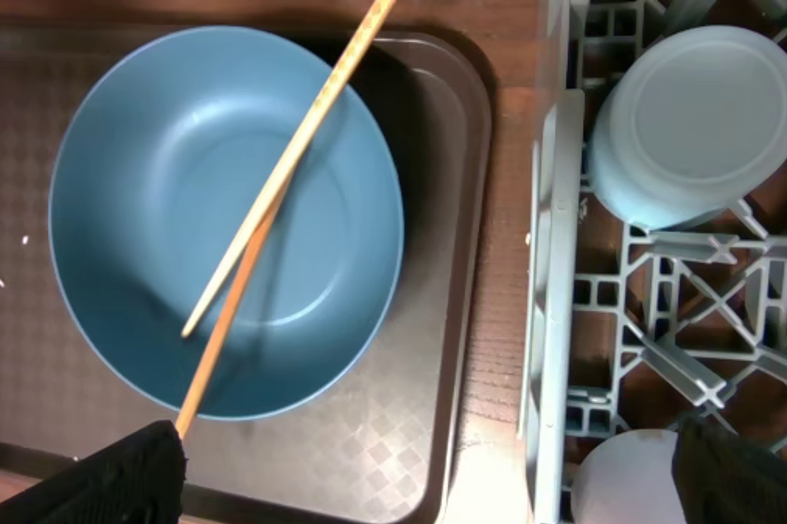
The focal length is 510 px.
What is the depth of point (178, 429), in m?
0.258
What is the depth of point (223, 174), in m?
0.302
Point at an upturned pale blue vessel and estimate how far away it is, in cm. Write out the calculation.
Position in the image: (697, 125)
Endpoints: (632, 66), (753, 187)
Size in the image = √((753 - 632)² + (187 - 66)²) = 171 px
Real size ≈ 5.5 cm
Distance from the camera = focal length · real size / size in the image = 510 · 5.5 / 171 = 16.4 cm
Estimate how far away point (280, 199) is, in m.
0.276
